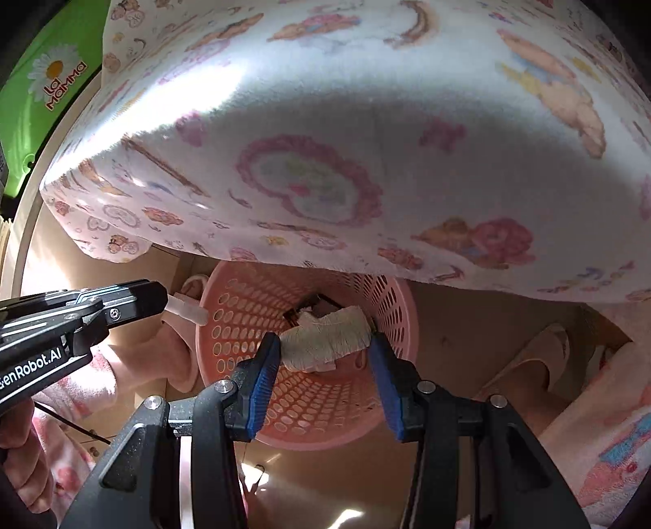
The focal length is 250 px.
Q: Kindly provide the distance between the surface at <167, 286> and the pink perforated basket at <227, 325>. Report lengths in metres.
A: 0.275 m
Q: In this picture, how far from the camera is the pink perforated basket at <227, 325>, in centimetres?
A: 30.7 cm
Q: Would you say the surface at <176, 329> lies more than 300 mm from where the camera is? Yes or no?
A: yes
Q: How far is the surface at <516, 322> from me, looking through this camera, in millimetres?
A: 364 mm
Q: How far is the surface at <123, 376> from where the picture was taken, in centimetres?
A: 26.8 cm
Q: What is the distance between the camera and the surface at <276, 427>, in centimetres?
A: 23.9 cm
